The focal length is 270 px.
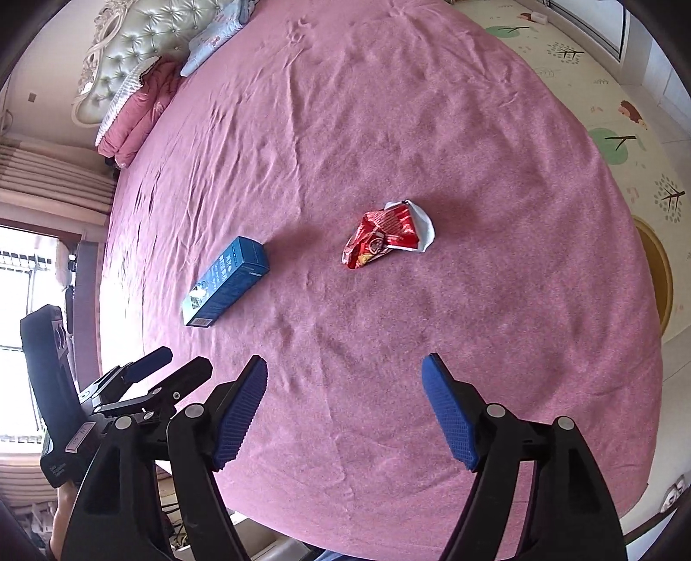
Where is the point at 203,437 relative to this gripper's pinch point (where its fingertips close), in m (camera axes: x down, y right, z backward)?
(0.011, -0.046, 0.063)

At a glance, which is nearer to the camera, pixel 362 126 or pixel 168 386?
pixel 168 386

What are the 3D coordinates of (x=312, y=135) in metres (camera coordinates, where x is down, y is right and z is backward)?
(-0.226, -0.046, -0.338)

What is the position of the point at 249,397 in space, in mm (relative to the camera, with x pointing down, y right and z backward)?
(44, -39, -98)

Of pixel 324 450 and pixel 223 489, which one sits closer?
pixel 324 450

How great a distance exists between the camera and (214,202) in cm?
44.9

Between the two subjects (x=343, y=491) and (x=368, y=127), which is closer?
(x=343, y=491)

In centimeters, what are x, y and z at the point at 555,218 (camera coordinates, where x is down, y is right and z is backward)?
(-6.8, 20.1, -18.6)

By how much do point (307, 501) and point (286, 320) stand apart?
0.26 meters

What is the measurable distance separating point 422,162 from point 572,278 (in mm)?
195

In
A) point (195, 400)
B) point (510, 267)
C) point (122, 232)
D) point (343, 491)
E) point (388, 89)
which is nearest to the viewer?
point (510, 267)

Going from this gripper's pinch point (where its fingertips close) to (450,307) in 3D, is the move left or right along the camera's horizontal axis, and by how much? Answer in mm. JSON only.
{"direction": "right", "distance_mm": 97}

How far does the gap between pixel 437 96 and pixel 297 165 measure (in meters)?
0.21

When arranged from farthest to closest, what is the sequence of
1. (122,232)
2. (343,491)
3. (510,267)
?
(122,232) > (343,491) > (510,267)

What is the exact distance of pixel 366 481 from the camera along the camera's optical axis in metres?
0.24

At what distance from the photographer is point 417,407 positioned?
9.03 inches

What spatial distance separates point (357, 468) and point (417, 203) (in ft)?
0.98

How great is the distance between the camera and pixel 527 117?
0.659 feet

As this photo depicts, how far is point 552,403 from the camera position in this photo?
0.17 meters

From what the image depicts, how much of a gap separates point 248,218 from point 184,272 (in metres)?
0.21

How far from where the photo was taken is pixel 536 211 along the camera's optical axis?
0.645 ft

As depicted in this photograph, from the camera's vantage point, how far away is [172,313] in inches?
19.31

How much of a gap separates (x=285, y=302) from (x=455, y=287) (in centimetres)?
20.1

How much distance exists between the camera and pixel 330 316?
291mm

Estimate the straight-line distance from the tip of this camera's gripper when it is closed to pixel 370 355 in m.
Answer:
0.14

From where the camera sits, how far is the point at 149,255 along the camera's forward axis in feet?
2.02

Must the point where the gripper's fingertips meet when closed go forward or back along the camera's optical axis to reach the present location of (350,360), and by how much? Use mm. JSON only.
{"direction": "forward", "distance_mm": 144}
